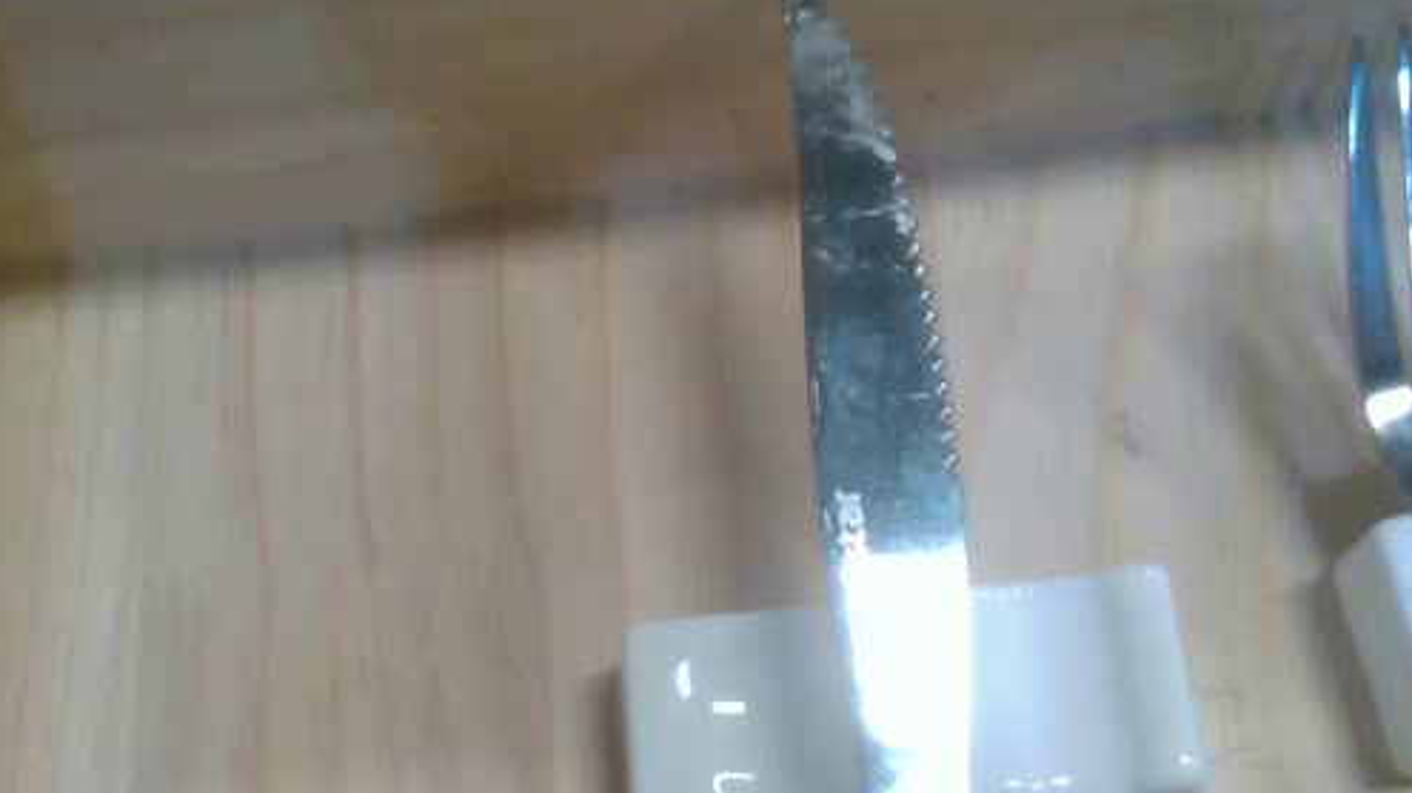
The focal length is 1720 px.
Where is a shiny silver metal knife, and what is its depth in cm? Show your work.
Pixel: (885, 449)
Endpoints: (820, 493), (957, 478)
Apparent size = sqrt((957 - 820)^2 + (493 - 478)^2) = 138 px
True size: about 1.4 cm
Depth = focal length * true size / apparent size = 1720 * 1.4 / 138 = 17.4 cm
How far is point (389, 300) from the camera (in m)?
0.276
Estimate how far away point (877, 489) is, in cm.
18.1
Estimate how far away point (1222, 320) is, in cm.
25.6
